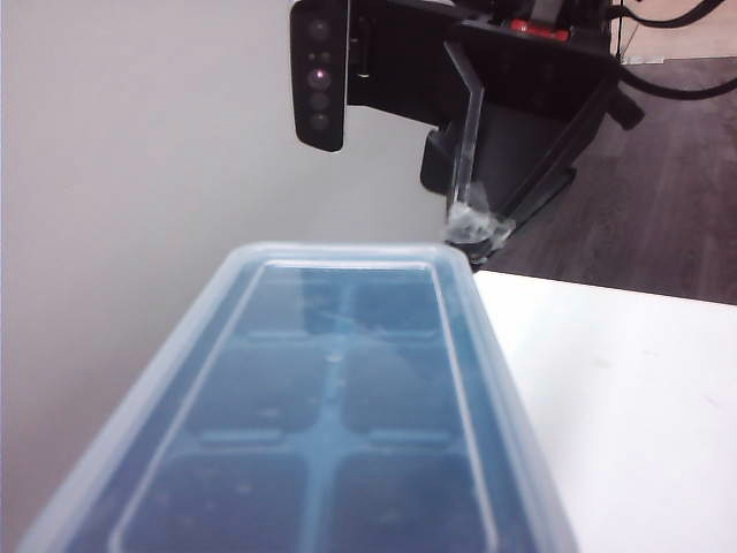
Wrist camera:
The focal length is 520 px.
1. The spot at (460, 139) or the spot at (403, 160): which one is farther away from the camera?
The spot at (403, 160) lies farther out.
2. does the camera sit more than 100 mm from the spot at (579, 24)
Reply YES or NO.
YES
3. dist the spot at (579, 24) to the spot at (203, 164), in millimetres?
Roughly 726 mm in a straight line.
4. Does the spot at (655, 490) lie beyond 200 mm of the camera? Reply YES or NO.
YES
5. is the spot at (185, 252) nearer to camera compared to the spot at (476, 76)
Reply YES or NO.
NO
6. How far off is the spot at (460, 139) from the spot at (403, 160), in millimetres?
About 1192 mm, straight-line.
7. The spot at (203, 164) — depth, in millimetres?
813 mm, roughly.
